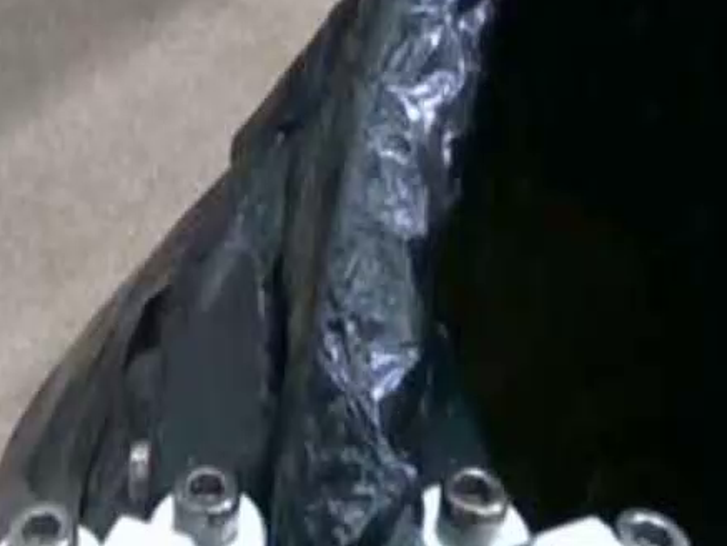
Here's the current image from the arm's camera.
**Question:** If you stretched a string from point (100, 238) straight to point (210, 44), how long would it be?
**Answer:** 154 mm

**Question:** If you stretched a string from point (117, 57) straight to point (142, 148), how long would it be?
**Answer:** 60 mm

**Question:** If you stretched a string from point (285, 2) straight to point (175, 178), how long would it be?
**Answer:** 159 mm

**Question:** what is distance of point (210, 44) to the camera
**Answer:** 586 mm

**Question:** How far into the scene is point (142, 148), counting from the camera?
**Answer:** 531 mm

